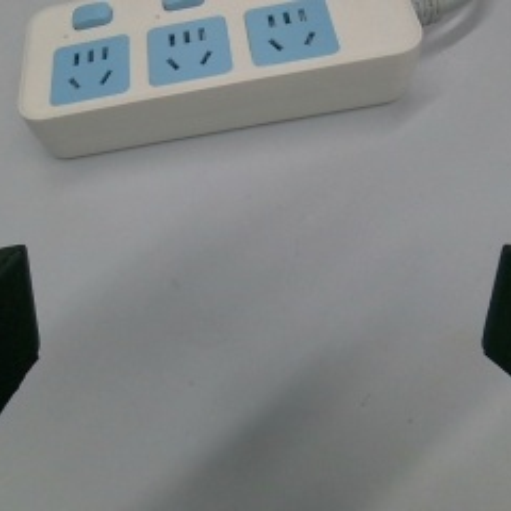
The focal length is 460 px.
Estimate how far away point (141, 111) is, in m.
0.188
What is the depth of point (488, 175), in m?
0.181
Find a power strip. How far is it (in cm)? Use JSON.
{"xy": [147, 71], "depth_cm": 18.9}
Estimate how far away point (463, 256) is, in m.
0.169
